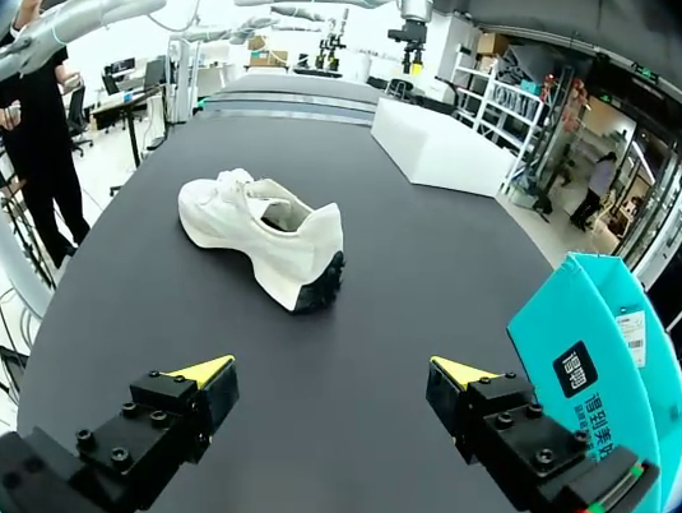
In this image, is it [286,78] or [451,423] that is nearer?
[451,423]

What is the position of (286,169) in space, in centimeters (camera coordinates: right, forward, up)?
(-12.1, 56.9, 19.6)

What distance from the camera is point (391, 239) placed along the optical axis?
0.446 meters

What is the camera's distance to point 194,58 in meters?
1.437

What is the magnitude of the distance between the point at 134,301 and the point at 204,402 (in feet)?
0.919

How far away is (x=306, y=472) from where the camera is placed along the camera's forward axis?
0.179 meters

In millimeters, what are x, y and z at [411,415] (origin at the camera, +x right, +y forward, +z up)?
(74, 236, -164)

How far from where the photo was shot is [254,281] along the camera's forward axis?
327 mm

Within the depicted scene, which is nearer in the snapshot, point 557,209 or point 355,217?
point 355,217

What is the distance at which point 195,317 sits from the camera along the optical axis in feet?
0.892

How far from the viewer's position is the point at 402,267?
400 millimetres

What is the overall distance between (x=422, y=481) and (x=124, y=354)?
0.342 m

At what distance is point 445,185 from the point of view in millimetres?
648

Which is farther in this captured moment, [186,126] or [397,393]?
[186,126]

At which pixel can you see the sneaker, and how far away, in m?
[270,237], 0.270 m

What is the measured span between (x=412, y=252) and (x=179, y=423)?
413 millimetres

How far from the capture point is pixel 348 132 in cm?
85.4

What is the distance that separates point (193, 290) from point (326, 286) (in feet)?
0.554
